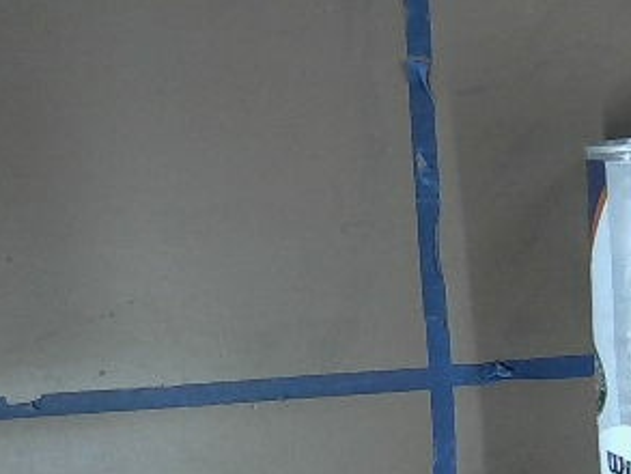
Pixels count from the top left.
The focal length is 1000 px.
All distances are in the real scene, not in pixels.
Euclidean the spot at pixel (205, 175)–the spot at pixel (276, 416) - 4.3 in
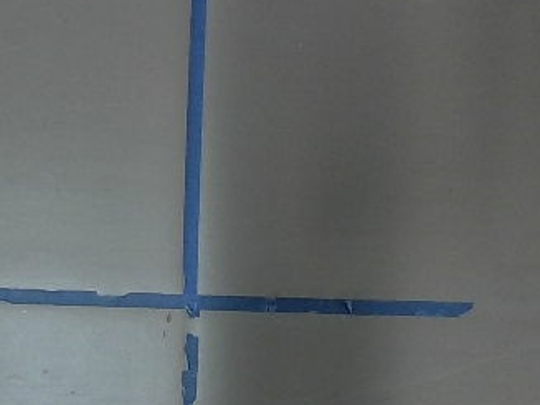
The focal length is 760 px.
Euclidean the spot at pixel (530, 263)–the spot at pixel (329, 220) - 5.3 in
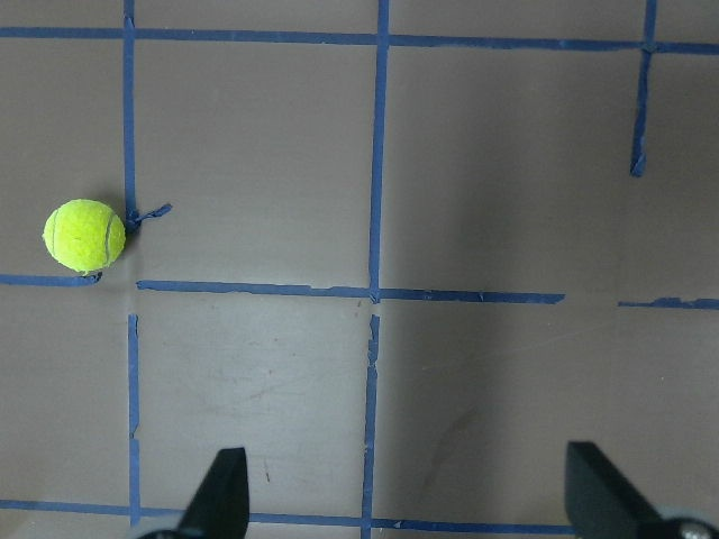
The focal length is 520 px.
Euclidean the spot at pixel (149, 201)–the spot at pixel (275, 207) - 4.8 in
